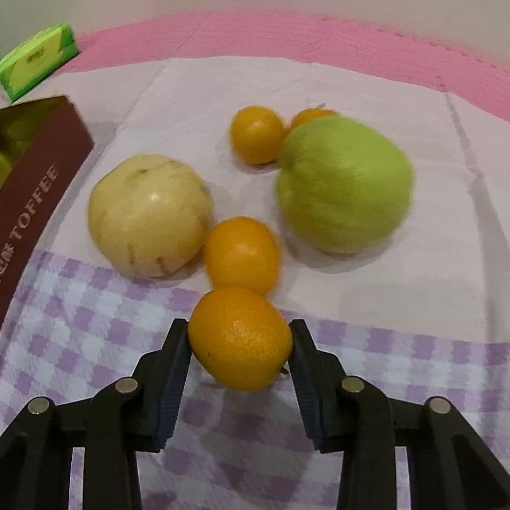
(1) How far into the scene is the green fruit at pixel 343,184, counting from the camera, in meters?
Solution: about 0.108 meters
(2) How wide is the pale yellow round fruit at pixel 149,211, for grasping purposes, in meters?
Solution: about 0.059 meters
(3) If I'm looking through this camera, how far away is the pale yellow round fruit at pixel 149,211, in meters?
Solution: about 0.124 meters
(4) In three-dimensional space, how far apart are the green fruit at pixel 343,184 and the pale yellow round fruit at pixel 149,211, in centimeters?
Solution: about 8.0 centimeters
